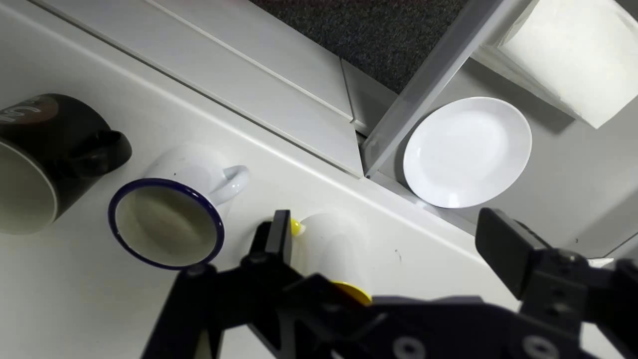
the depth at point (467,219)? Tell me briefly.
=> From where the picture was taken, point (467,219) is about 604 mm away.
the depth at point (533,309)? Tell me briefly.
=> From where the picture was taken, point (533,309) is about 86 mm away.
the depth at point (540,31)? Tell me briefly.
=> From where the picture was taken, point (540,31) is about 391 mm away.
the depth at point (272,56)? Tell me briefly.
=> From where the picture was taken, point (272,56) is about 606 mm away.
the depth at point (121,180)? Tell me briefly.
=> From where the picture was taken, point (121,180) is about 345 mm away.
